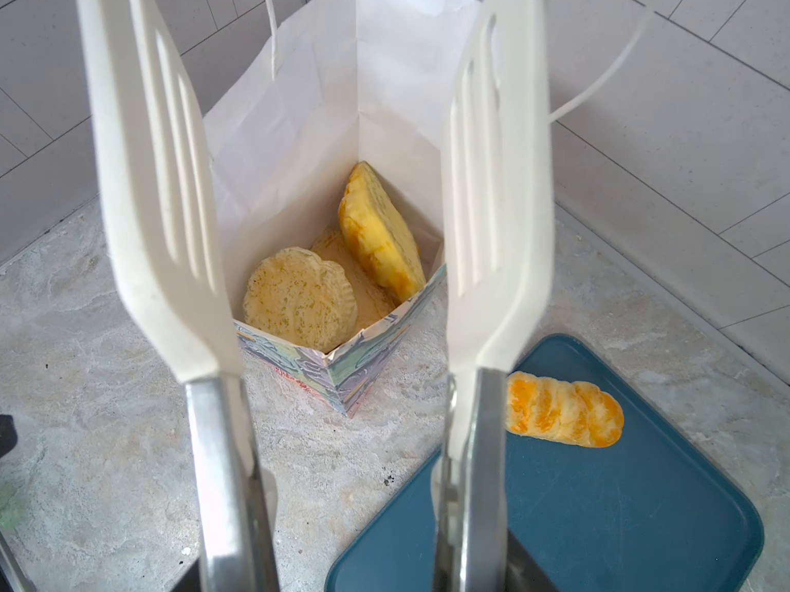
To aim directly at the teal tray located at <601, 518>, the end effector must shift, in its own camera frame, down.
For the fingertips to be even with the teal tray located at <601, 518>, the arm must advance 16 cm.
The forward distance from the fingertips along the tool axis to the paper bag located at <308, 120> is 25 cm.
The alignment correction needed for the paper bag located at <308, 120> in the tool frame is 3 cm left and 10 cm up.
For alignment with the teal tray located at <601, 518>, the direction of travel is right.
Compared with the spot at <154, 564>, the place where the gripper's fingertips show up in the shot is higher.
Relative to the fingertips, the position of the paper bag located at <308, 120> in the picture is higher.
